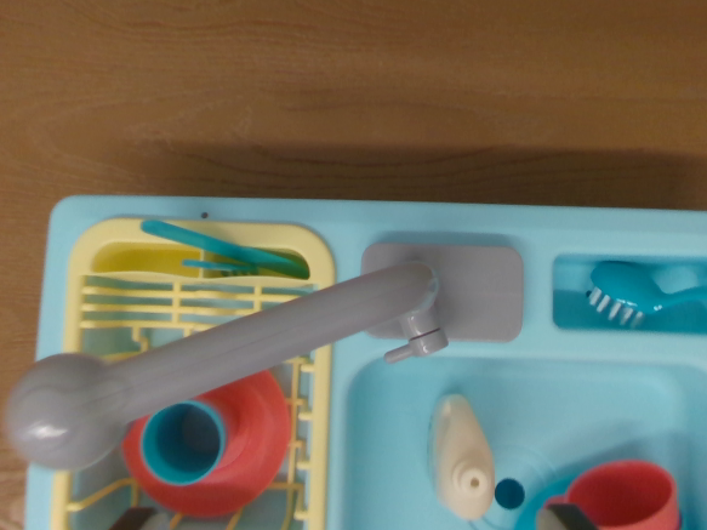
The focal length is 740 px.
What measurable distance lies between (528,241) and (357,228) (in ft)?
0.299

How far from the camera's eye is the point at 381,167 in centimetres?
49.9

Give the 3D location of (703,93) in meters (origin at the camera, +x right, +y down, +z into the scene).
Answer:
(0.233, -0.114, 0.498)

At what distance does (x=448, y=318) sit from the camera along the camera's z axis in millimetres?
377

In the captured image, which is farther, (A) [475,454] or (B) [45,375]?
(A) [475,454]

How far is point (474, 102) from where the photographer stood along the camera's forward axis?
1.645 ft

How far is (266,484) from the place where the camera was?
1.418 ft

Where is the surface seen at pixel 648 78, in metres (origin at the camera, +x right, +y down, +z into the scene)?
(0.197, -0.125, 0.500)

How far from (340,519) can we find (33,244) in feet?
0.923

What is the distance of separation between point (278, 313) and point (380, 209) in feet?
0.601

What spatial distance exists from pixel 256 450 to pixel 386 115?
234 mm

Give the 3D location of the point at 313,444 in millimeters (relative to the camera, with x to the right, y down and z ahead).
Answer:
(-21, 93, 385)

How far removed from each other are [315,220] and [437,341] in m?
0.099

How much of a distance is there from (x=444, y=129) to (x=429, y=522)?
0.253 metres

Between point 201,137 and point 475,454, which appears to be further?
point 201,137

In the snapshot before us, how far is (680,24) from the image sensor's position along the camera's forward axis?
0.502 metres

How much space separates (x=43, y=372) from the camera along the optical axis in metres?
0.199

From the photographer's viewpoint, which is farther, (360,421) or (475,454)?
(360,421)

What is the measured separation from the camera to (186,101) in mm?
508

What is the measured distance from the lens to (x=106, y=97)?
51.1cm

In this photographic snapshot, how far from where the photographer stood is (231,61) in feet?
1.672

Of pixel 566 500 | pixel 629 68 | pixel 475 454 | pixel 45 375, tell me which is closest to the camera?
pixel 45 375

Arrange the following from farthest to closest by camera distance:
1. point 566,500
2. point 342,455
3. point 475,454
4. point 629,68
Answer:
1. point 629,68
2. point 566,500
3. point 342,455
4. point 475,454
